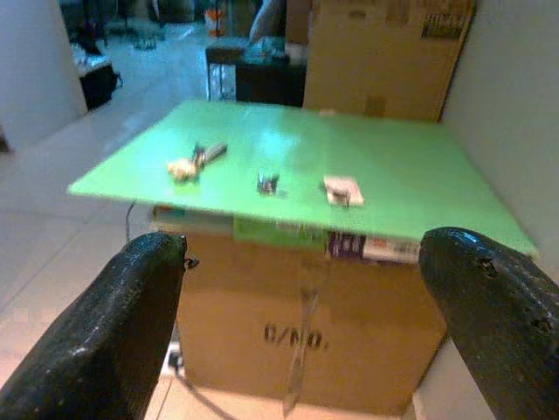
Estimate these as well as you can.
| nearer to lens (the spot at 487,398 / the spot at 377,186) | spot at 487,398 |
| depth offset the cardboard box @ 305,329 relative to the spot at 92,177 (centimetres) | 14.0 |
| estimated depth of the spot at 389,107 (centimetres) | 83.0 |
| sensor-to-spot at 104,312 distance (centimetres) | 6.3 |
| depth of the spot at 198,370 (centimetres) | 80.6 |
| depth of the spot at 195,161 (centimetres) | 56.1 |
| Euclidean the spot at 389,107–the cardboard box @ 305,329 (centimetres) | 53.4 |
